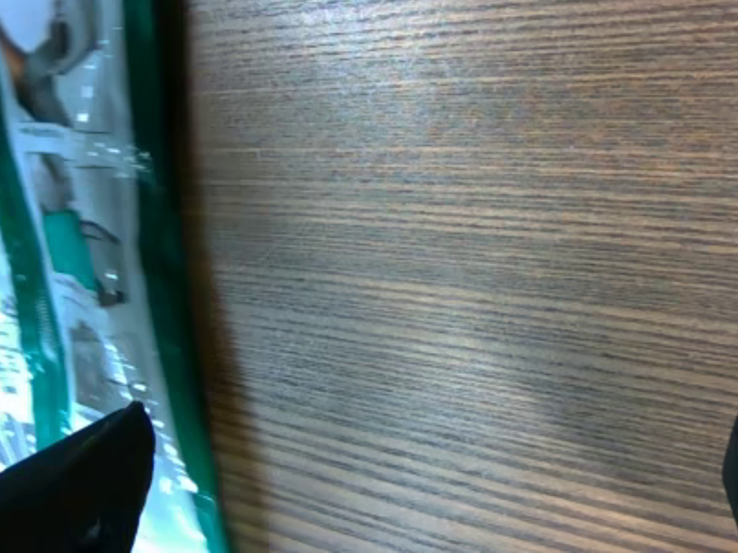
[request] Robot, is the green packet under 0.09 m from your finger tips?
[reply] no
